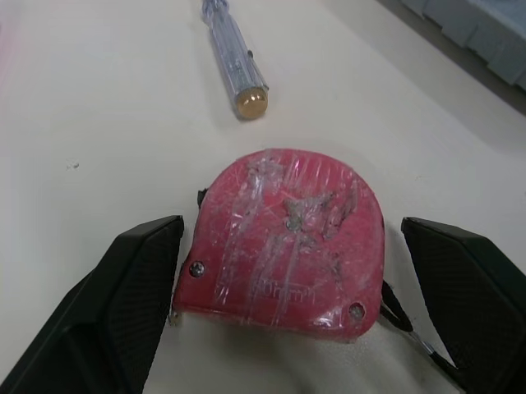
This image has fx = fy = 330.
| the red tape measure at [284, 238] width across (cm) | 5.0 |
